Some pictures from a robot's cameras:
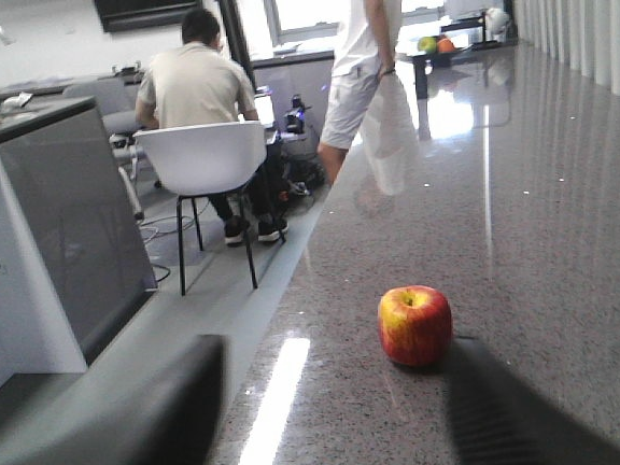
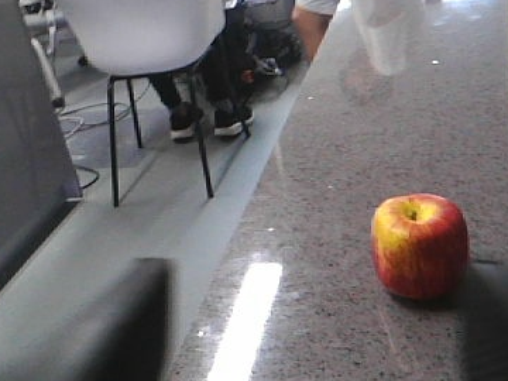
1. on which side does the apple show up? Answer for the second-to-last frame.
right
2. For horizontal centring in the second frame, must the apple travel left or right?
left
